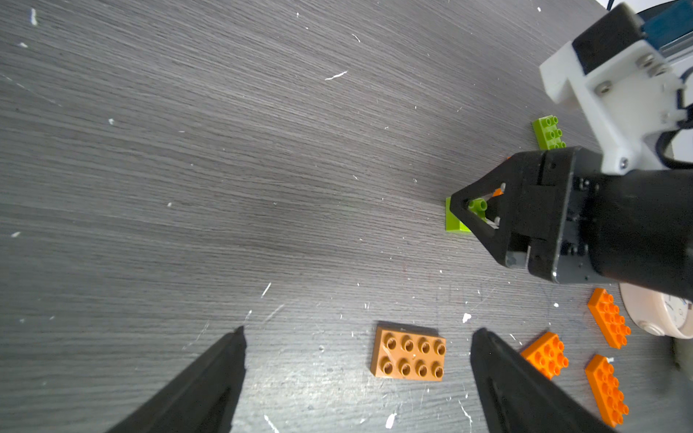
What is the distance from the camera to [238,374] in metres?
0.099

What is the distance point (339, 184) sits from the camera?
204mm

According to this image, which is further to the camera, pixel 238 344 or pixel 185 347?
pixel 185 347

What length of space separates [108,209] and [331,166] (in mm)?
145

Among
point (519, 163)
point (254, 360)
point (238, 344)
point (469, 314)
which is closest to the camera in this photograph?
point (238, 344)

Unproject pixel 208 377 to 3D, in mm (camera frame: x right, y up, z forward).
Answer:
(-43, -48, 80)

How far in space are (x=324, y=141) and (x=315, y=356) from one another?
156mm

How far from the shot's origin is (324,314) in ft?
0.617

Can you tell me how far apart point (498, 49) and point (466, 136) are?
142 mm

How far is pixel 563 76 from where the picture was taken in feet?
0.470

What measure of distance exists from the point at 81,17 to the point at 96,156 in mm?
85

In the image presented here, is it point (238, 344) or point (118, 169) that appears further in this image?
point (118, 169)

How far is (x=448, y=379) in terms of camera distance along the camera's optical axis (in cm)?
22.0

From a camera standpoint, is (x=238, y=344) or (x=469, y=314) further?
(x=469, y=314)

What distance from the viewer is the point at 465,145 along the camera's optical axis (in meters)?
0.261

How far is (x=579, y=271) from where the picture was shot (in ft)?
0.407

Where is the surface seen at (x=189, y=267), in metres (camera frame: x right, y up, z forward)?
(-0.101, -0.031, 0.161)

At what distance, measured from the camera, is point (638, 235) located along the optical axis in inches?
4.16

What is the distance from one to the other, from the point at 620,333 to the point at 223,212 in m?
0.474

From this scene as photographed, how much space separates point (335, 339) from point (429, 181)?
158mm

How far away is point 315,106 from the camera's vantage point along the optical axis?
0.671 ft

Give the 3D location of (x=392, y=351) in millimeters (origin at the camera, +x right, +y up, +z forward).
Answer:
(36, -99, 194)

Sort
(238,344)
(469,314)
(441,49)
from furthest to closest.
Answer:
(441,49), (469,314), (238,344)
